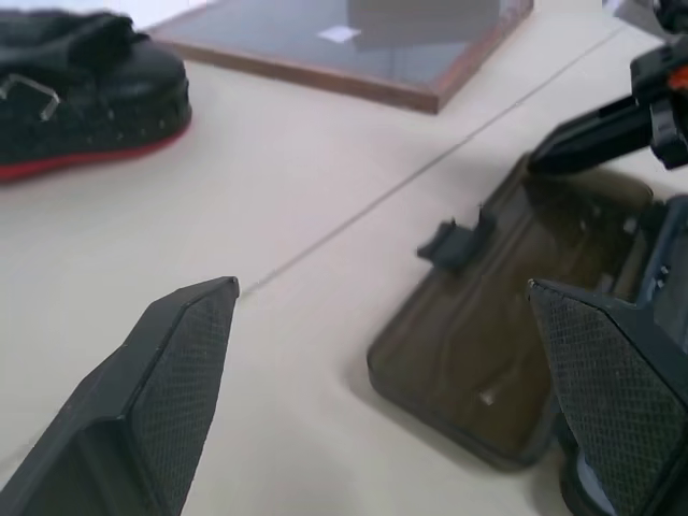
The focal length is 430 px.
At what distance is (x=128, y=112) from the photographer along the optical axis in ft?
1.004

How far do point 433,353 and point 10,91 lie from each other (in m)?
0.316

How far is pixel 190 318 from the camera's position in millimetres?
76

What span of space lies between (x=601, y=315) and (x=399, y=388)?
11.0cm

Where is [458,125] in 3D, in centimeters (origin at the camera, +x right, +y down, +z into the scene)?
(8.9, -10.8, 33.5)

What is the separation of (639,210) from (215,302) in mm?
258

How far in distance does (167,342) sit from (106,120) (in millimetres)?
297

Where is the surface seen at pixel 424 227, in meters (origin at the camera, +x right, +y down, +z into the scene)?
(0.046, -0.020, 0.249)

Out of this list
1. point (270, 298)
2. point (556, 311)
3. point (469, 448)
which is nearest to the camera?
point (556, 311)

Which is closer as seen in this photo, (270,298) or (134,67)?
(270,298)

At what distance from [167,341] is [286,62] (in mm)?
395

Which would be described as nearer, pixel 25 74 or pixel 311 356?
pixel 311 356

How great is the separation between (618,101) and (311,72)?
0.257 meters

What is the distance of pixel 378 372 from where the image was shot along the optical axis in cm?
18.1

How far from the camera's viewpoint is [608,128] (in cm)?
23.6

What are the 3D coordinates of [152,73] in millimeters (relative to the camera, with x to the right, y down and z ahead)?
(-147, -143, 318)

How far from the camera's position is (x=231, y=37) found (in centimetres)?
46.4

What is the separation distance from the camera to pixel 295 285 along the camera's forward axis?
0.731ft

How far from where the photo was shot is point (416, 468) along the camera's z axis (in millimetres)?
156

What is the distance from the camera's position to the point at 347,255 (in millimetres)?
236

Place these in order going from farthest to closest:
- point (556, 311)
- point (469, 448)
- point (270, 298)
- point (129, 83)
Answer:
point (129, 83) → point (270, 298) → point (469, 448) → point (556, 311)

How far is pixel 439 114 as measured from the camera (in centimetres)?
35.0

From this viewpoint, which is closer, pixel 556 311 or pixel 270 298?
pixel 556 311
